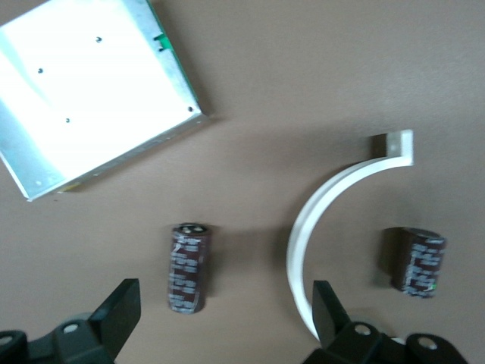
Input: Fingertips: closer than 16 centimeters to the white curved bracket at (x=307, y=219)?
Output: yes
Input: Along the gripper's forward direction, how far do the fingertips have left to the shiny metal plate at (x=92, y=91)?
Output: around 2.8 centimeters
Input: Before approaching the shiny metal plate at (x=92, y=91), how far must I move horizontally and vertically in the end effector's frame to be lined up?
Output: left: 8.5 centimeters, up: 11.9 centimeters
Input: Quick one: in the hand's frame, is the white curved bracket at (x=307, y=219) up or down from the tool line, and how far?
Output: up: 3.4 centimeters
